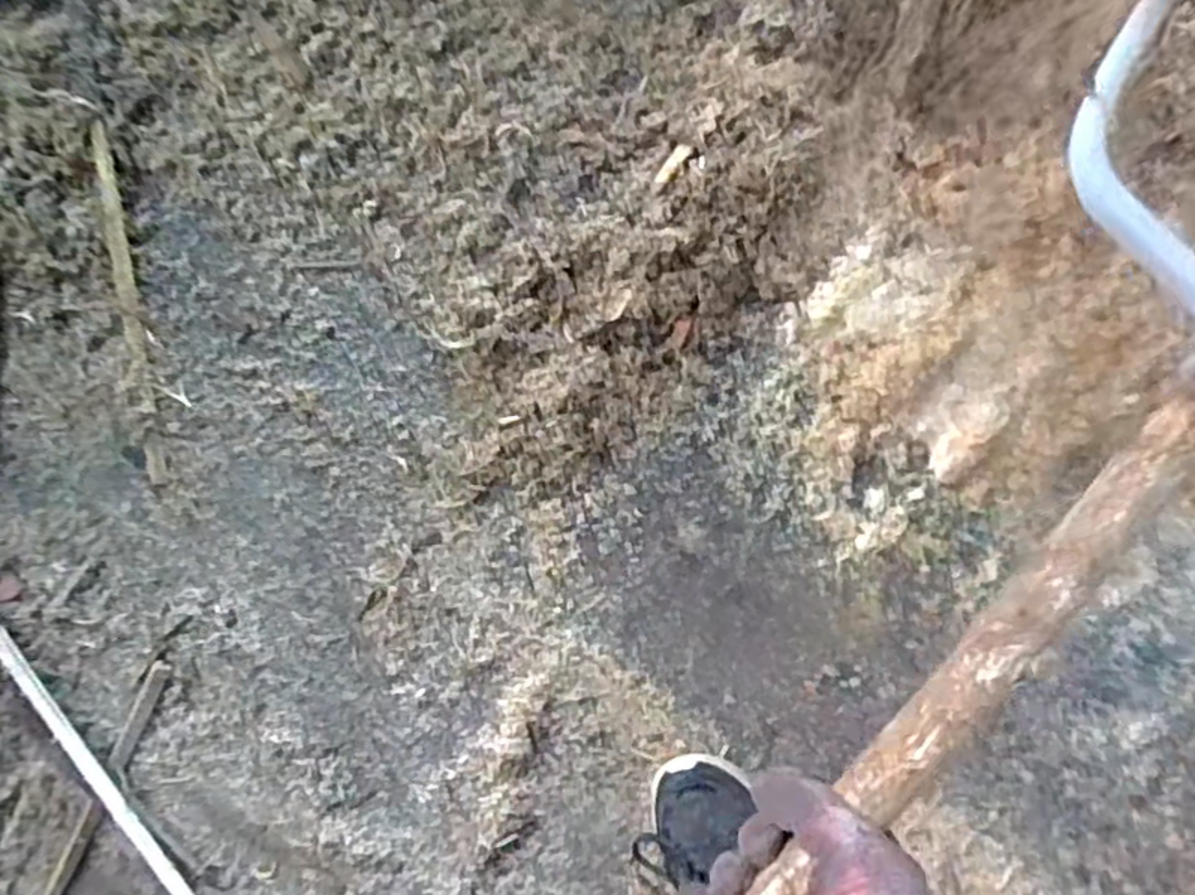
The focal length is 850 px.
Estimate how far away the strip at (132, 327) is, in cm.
73.0
